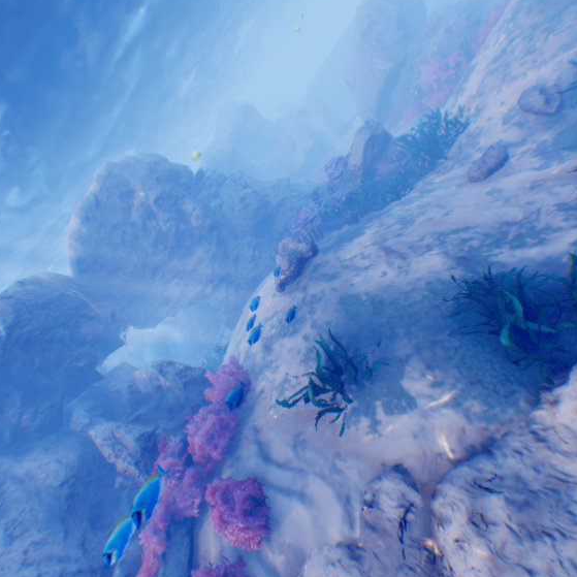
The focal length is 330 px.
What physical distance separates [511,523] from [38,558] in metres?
9.26

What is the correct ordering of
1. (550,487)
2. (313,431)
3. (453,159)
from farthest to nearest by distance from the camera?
(453,159) → (313,431) → (550,487)

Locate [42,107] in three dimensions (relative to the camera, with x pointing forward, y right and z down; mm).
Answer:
(12718, -9695, -7126)

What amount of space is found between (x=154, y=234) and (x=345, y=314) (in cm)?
1049

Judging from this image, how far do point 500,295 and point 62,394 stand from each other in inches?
483

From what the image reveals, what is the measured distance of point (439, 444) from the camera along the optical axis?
5.25m

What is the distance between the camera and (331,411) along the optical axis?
21.4 ft

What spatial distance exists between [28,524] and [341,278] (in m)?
9.60

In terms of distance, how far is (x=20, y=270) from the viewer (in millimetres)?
23191

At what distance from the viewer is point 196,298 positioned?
55.2ft

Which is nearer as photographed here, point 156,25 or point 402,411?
point 402,411

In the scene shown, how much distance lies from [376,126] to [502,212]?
8.71m

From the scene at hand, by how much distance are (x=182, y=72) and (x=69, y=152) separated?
11357 mm

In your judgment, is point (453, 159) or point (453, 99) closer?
point (453, 159)

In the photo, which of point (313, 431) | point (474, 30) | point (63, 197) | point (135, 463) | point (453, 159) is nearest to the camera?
point (313, 431)

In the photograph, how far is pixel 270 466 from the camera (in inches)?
251

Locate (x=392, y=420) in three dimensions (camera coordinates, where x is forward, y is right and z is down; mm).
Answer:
(5824, 1809, 2297)

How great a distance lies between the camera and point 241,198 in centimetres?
1611

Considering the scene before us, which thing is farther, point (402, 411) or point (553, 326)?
point (402, 411)

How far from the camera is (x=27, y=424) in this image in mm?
9609

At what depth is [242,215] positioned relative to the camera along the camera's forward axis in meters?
16.2

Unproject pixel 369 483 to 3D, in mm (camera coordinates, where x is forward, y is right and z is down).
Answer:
(5455, 1305, 3174)

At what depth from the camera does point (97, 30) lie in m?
12.3
